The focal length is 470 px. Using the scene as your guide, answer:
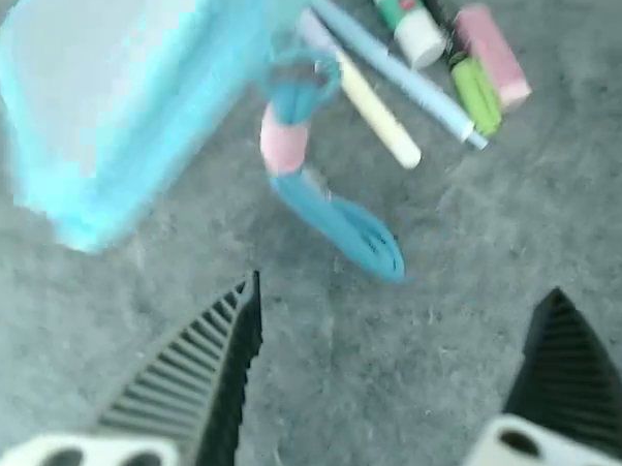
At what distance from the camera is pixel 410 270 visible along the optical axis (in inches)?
8.66

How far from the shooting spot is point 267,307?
0.218 meters

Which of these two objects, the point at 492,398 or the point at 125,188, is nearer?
the point at 125,188

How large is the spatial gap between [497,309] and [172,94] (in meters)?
0.168

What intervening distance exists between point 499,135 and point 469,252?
0.209 ft

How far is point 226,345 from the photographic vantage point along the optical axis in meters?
0.101

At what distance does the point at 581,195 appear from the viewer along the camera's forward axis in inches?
8.96

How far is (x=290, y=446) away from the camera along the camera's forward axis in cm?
20.2

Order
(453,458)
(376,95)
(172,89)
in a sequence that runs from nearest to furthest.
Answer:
1. (172,89)
2. (453,458)
3. (376,95)

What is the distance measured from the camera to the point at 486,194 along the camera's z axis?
9.00 inches

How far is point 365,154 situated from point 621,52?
148mm

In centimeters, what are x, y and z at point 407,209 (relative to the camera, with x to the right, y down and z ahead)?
(4.7, -1.2, 22.8)

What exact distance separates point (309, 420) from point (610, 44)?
246 millimetres

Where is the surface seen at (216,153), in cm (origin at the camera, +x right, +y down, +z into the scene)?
(-4.9, -4.1, 23.9)

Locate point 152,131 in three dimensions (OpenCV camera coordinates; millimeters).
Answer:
(-44, -28, 129)

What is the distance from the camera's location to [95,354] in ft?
0.701

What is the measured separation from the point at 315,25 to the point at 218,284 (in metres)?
0.150

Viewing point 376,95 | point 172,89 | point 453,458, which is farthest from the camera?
point 376,95

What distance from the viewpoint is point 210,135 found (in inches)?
9.52

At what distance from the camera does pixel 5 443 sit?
204 millimetres

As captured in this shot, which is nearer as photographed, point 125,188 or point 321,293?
point 125,188

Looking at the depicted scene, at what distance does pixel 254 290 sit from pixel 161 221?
12.3cm

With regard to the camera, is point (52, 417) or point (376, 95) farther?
point (376, 95)
